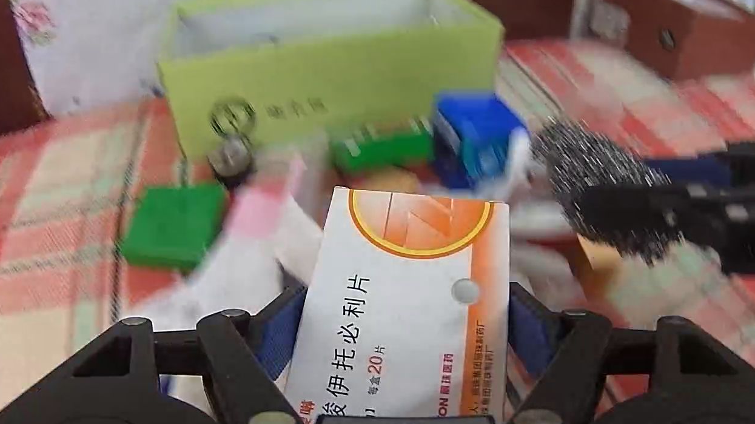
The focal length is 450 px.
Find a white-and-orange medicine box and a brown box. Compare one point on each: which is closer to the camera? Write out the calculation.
White-and-orange medicine box: pixel (404, 315), depth ≈ 13.0 cm
Brown box: pixel (684, 30), depth ≈ 47.0 cm
Depths: 13.0 < 47.0
Answer: white-and-orange medicine box
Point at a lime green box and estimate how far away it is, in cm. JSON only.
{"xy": [293, 60], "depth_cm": 31.7}
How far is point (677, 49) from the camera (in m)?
0.489
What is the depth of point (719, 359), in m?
0.067
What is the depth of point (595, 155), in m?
0.183
